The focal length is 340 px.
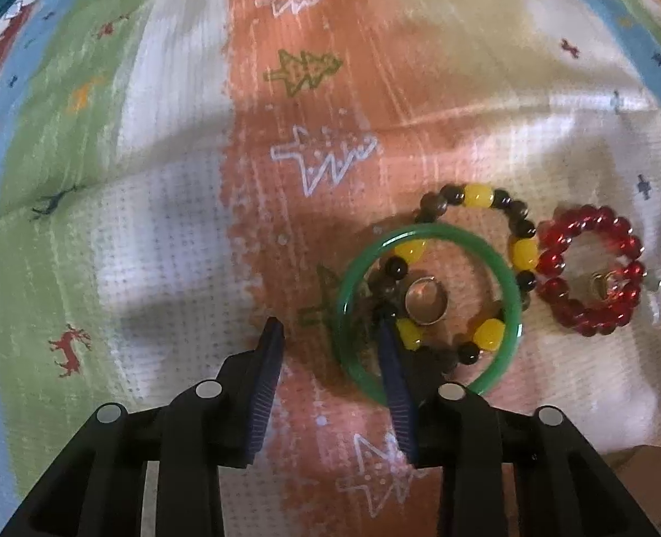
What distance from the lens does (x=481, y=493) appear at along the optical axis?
48 millimetres

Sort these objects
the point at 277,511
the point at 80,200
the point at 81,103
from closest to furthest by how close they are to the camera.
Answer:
1. the point at 277,511
2. the point at 80,200
3. the point at 81,103

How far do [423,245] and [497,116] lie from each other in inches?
3.00

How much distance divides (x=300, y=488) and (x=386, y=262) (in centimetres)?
9.7

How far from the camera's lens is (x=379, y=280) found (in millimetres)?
133

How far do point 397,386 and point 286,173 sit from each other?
0.089 meters

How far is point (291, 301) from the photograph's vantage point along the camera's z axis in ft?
0.427

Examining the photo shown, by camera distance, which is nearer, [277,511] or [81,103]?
[277,511]

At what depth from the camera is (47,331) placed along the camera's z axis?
0.412 feet

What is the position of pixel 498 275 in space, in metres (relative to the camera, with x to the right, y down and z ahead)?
(0.068, 0.004, 0.126)

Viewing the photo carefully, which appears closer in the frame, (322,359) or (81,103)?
(322,359)

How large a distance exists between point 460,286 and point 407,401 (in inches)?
2.73

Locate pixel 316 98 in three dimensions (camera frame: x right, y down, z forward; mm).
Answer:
(-7, -83, 151)

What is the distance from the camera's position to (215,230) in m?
0.131

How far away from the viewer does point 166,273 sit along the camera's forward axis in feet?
0.418

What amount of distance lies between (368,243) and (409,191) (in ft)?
0.094

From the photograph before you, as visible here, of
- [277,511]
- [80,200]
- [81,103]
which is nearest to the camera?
[277,511]

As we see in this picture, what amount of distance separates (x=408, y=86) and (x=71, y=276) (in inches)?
7.43

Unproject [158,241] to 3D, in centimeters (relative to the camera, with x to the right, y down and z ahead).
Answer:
(-7.1, -1.0, 12.7)

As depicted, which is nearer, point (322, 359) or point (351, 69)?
point (322, 359)

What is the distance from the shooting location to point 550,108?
0.450 feet

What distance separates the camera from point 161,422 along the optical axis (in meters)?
0.073

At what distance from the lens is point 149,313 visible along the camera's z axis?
0.409 feet
